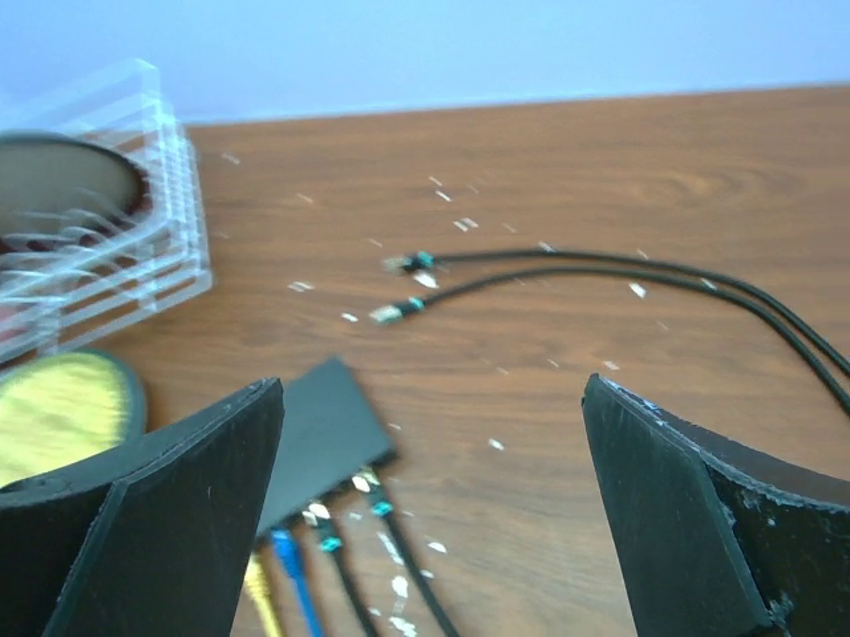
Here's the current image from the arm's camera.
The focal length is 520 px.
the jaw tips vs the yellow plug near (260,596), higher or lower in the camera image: higher
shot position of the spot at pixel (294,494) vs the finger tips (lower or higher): lower
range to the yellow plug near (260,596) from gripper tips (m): 0.291
